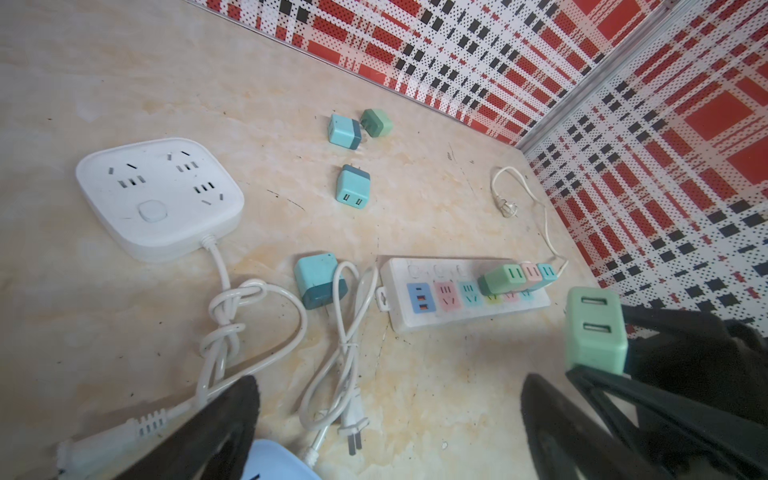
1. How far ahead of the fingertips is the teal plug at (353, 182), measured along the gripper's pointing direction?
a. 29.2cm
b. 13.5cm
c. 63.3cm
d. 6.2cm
a
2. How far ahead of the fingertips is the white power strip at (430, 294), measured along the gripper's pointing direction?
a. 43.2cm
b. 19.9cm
b
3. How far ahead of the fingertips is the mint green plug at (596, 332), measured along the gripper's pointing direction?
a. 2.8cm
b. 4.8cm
b
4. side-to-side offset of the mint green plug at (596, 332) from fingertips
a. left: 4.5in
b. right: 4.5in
b
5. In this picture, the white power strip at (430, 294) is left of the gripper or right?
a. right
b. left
a
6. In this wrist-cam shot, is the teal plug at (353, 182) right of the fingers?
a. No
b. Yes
a
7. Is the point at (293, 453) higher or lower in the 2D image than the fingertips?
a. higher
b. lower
b
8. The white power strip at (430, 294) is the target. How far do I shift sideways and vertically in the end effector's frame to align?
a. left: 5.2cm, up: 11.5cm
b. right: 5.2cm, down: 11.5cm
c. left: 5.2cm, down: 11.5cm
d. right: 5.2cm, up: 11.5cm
b
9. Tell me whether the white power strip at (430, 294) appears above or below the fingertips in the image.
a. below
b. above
b
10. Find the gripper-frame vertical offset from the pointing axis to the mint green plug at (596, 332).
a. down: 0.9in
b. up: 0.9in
a
